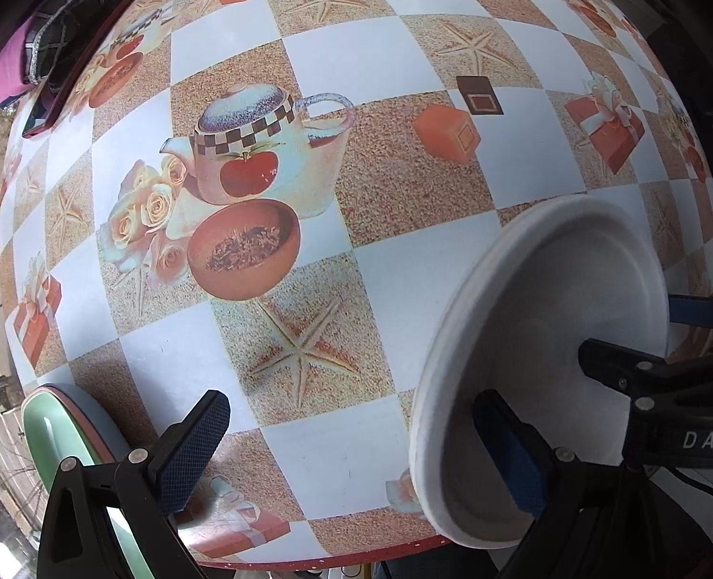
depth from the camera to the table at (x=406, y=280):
5in
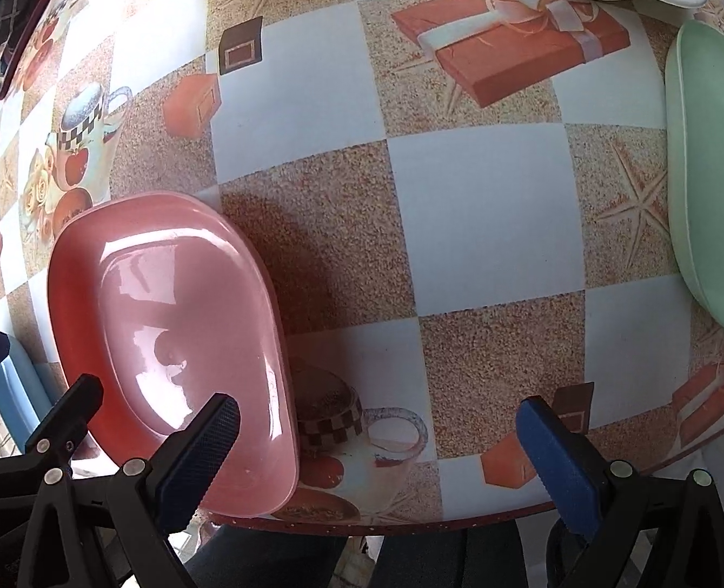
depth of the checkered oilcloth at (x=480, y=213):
4in
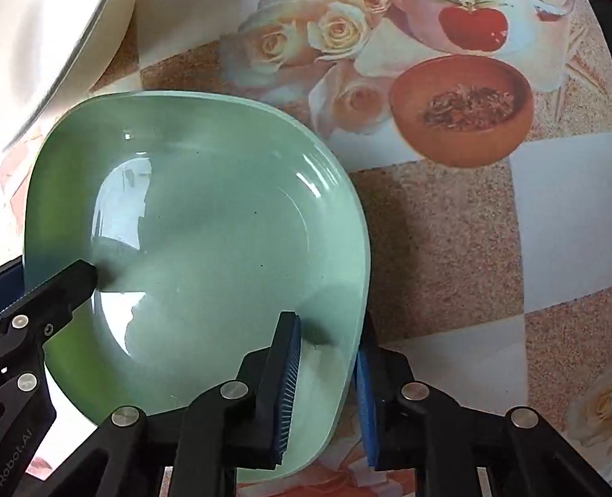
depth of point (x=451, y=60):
5in
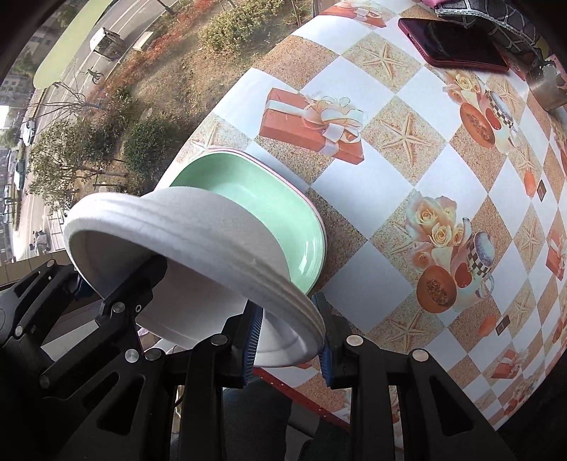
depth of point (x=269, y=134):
8in
